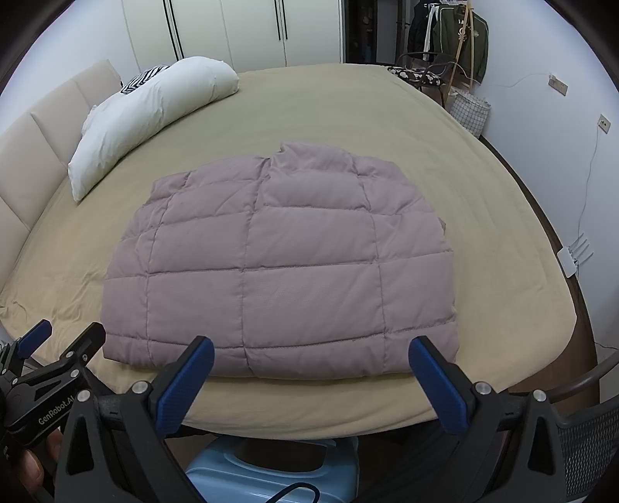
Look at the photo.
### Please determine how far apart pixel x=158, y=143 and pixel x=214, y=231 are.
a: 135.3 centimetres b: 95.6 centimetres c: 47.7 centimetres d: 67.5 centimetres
d

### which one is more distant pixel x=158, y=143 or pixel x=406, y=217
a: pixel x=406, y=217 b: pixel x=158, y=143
b

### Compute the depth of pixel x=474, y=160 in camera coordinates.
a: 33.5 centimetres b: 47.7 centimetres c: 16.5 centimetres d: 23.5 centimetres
b

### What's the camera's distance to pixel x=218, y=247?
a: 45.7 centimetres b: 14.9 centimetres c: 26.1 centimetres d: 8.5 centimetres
c

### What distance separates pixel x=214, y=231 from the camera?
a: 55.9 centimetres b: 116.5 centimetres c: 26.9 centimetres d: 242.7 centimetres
c

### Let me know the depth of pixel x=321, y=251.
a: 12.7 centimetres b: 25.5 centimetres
b

